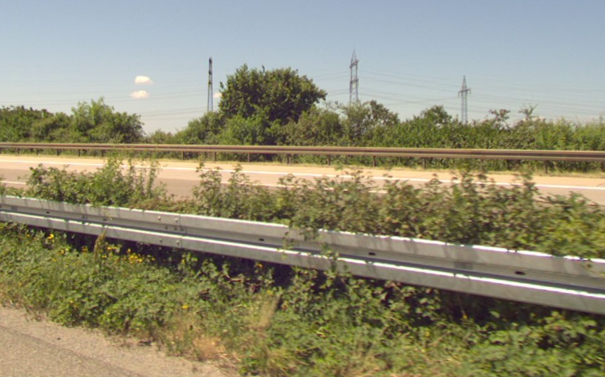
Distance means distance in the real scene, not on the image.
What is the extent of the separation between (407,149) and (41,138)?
25.3 metres

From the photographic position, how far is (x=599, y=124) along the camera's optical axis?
24580 mm

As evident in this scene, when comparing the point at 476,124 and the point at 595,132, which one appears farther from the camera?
the point at 476,124

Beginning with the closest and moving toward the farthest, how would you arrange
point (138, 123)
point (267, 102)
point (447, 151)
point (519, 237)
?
1. point (519, 237)
2. point (447, 151)
3. point (267, 102)
4. point (138, 123)

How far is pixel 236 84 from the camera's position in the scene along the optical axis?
32.0m

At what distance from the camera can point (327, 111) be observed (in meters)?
31.9

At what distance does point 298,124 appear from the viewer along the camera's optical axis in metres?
31.9

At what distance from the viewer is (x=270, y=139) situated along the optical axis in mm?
31402

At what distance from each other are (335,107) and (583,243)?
93.1 feet

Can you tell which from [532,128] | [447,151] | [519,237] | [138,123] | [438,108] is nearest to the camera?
[519,237]

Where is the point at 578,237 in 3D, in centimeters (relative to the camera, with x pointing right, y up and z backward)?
(162, -27, -424)

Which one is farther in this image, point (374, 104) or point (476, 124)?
point (374, 104)

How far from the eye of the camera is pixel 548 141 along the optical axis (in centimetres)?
2456

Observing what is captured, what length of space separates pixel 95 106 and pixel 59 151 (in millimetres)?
5262

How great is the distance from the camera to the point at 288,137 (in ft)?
102

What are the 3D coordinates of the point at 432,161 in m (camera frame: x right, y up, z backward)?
(4.95, 1.07, -26.68)

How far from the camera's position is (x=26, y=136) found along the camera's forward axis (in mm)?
42334

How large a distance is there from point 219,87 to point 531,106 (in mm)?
14364

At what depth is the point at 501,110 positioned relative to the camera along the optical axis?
2607cm

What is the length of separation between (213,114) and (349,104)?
818 centimetres

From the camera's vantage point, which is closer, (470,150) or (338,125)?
(470,150)

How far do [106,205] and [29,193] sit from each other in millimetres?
6199

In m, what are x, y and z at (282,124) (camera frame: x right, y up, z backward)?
(-1.00, 3.05, -31.74)
